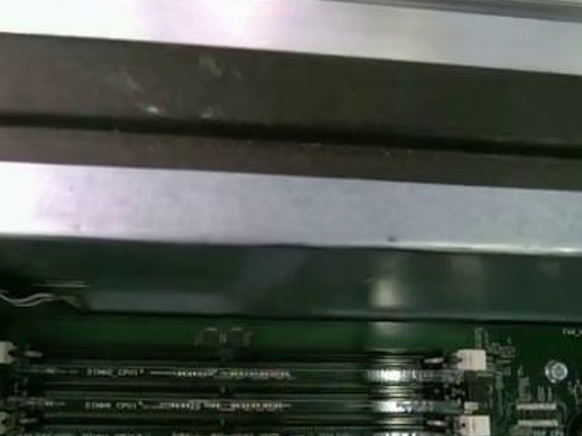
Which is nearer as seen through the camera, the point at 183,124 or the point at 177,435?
the point at 183,124

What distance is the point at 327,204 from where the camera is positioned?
5.5 cm

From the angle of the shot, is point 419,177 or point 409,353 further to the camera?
point 409,353

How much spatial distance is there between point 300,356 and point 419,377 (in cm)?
4.1

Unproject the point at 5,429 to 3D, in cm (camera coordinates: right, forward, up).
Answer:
(-8.3, 16.3, -6.1)

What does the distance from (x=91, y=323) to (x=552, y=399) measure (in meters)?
0.162

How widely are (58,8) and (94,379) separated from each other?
148mm

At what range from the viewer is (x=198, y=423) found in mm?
186

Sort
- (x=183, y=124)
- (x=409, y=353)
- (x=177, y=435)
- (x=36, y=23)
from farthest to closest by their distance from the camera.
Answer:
1. (x=36, y=23)
2. (x=409, y=353)
3. (x=177, y=435)
4. (x=183, y=124)

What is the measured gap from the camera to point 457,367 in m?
0.194

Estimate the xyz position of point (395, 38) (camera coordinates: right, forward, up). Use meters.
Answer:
(0.044, 0.263, 0.075)

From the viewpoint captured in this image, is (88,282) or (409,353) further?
(409,353)

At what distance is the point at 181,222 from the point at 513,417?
0.192 meters

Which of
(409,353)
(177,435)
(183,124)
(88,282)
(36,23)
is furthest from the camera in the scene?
(36,23)

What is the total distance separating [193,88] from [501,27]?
252mm

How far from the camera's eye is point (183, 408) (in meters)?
0.187

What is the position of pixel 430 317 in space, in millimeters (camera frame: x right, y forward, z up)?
(48, 210, -35)

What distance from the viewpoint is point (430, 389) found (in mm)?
201

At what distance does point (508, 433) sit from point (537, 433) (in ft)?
0.035

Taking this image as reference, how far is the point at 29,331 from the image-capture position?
184mm

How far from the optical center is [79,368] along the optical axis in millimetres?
183

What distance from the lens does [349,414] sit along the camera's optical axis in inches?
7.72

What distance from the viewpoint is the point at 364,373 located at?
200 mm
